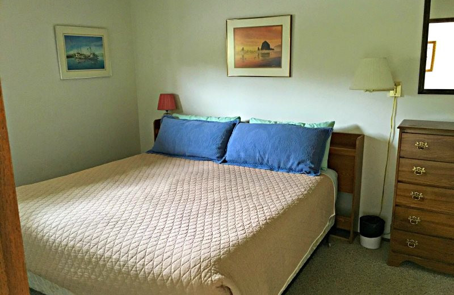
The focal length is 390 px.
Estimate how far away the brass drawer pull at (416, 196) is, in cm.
263.3
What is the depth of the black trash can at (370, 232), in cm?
305.7
